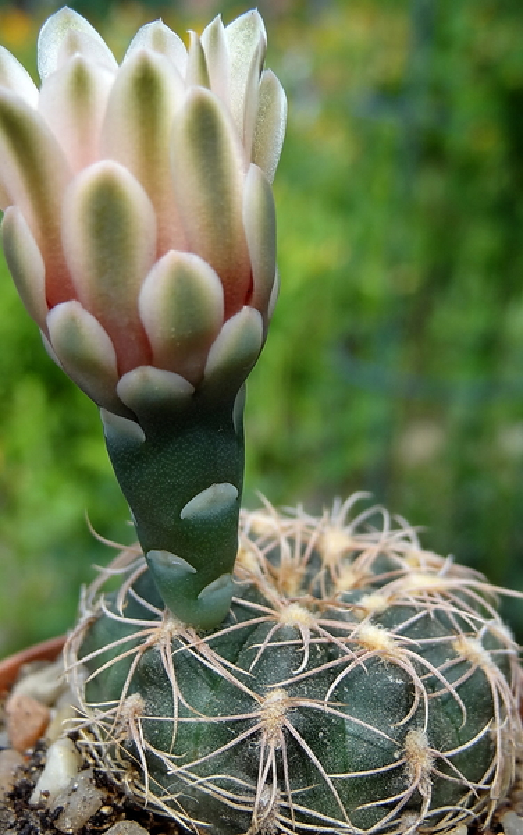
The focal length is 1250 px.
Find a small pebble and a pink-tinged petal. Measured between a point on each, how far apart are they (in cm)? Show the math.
Small pebble: pixel (57, 770), depth ~ 13.8 cm
Pink-tinged petal: pixel (212, 191), depth ~ 10.8 cm
Difference in the image plane ~ 6.1 cm
Depth difference = 13.8 - 10.8 = 3.0 cm
Total distance = sqrt(difference in the image plane**2 + depth difference**2) = sqrt(6.1**2 + 3.0**2) = 6.8 cm
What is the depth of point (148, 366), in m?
0.112
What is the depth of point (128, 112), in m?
0.106
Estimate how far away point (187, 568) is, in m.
0.127
